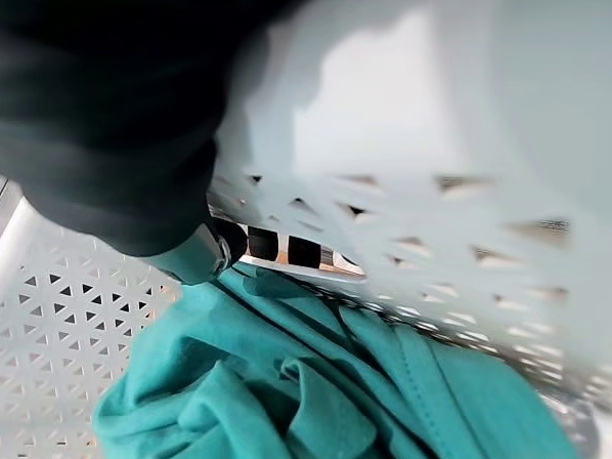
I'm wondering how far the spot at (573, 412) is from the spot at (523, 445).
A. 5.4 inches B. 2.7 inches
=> B. 2.7 inches
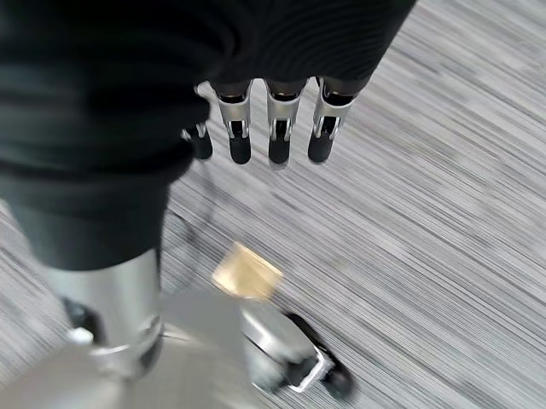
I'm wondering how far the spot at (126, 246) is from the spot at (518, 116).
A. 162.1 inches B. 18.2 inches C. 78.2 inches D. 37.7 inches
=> D. 37.7 inches
